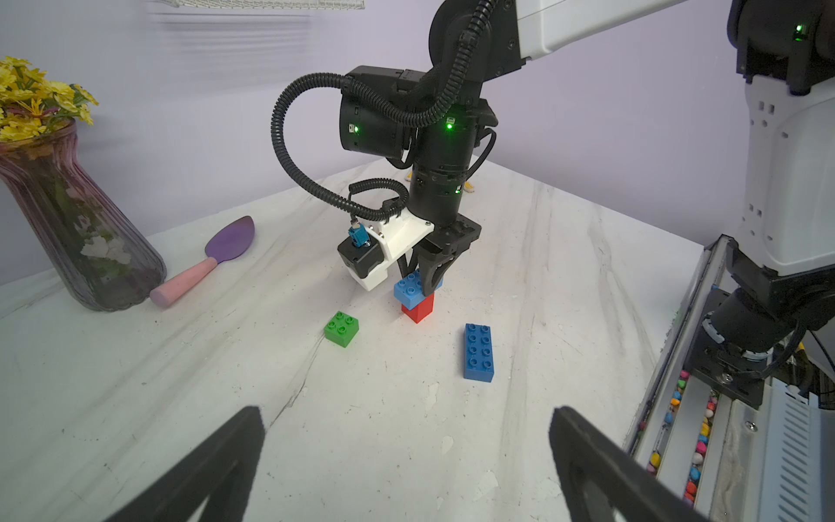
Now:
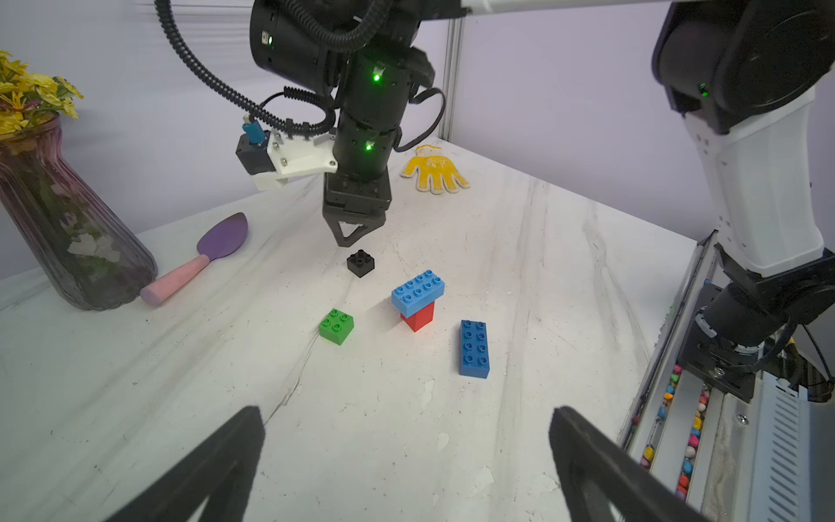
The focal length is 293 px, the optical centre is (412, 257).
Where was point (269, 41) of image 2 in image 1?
moved
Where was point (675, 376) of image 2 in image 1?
[682, 382]
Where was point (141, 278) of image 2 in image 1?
[151, 280]
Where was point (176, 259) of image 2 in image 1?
[185, 262]
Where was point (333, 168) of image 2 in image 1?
moved
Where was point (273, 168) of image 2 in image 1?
moved
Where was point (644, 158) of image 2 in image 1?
[650, 162]
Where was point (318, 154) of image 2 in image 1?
moved
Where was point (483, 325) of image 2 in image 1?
[487, 329]
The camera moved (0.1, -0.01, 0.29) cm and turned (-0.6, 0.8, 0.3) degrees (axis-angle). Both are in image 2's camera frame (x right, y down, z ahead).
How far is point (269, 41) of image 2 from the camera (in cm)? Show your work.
Same point in image 1: it moved, so can't triangulate
Depth by eye ≈ 21.8 cm
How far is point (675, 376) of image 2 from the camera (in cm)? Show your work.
Same point in image 1: (682, 382)
Lens distortion: small
With the camera's turn undone = (682, 382) rotated by (0.6, -0.8, -0.3) degrees = (674, 375)
Disparity in x = 674 - 675 = -1 px, too small to triangulate
Depth by eye ≈ 36.4 cm
